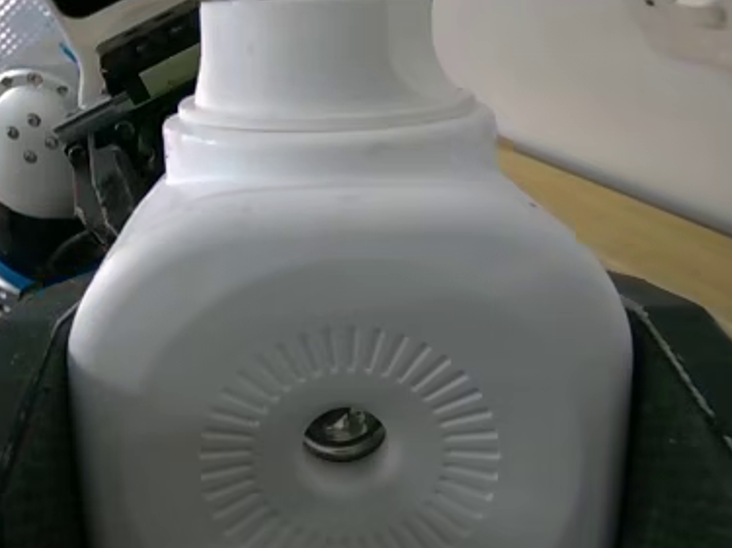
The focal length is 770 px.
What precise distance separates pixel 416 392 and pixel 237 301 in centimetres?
2.0

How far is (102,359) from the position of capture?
7.2 cm

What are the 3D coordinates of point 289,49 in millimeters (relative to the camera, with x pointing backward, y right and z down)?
(-73, -7, -22)

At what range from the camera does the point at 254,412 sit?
75 mm

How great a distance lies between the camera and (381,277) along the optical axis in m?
0.072

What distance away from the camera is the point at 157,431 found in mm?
74

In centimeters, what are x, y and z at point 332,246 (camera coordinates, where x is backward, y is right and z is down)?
(-7.1, -0.3, -0.3)

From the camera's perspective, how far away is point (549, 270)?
76 millimetres

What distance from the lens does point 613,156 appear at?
53.4cm

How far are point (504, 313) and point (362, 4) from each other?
3.2 cm

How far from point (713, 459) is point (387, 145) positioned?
3.9 cm

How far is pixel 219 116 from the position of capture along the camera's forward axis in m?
0.076

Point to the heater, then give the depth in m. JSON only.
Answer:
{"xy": [342, 406], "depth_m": 0.078}

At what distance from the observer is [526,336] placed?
0.075 meters

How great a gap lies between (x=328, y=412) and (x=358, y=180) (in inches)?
0.94
